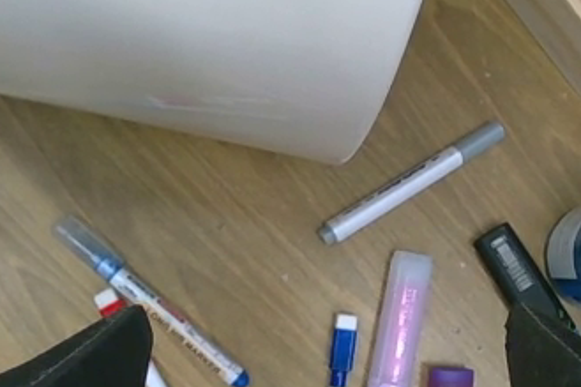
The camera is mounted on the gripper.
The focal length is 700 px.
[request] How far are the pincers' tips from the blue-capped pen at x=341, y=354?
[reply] About 24.0 centimetres from the blue-capped pen at x=341, y=354.
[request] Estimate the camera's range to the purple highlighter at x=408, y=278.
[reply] Roughly 38.9 centimetres from the viewpoint.
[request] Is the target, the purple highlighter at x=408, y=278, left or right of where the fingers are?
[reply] Going by the photo, right.
